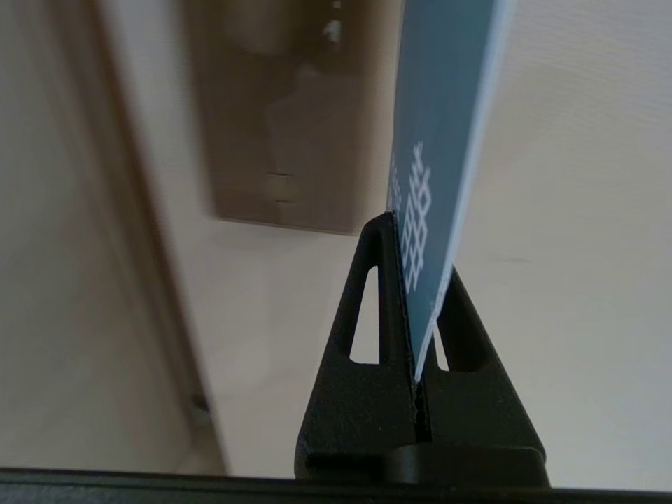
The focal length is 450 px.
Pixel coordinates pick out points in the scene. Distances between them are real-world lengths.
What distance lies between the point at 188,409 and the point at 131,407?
16.7 centimetres

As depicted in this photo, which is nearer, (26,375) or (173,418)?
(26,375)

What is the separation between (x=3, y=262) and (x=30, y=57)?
21.4 cm

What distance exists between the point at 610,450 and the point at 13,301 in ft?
1.918

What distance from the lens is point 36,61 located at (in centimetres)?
46.2

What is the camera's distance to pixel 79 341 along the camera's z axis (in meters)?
0.603

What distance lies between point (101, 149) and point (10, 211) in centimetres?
12.6

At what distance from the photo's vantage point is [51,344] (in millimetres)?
566

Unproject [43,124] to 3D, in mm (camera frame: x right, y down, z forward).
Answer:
(-311, -136, 485)

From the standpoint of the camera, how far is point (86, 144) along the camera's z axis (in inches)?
21.12

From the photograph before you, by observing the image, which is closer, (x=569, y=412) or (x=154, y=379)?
(x=569, y=412)

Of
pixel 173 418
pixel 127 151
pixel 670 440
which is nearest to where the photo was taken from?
pixel 670 440

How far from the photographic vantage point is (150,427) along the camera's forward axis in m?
0.785

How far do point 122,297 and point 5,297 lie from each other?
0.161m

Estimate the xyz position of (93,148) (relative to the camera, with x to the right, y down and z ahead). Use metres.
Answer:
(-0.290, -0.124, 0.547)

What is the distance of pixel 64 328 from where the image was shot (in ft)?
1.892

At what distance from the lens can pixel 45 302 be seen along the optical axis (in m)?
0.543

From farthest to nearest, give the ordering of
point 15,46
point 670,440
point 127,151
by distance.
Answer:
point 127,151, point 15,46, point 670,440

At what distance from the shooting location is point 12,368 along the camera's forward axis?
0.528 meters

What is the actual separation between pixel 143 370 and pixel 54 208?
318mm

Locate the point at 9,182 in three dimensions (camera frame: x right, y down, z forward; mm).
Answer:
(-336, -72, 471)

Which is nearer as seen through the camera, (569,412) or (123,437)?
(569,412)

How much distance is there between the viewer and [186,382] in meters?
0.847
